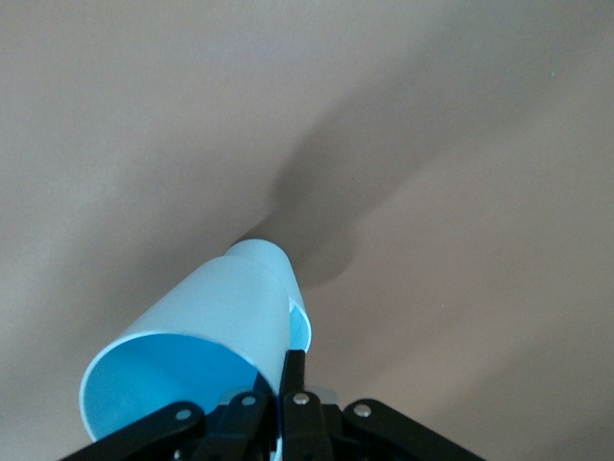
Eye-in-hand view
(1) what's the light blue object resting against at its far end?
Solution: a plain greyish surface
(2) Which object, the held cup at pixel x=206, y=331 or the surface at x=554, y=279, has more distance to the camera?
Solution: surface at x=554, y=279
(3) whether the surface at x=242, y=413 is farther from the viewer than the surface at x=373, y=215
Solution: Nope
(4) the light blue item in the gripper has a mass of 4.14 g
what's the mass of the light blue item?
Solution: 4.14 g
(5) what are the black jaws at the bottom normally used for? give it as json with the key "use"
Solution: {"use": "gripping and holding objects"}
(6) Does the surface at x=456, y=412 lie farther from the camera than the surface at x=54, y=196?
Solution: Yep
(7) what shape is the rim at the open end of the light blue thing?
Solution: round, like an oval from here
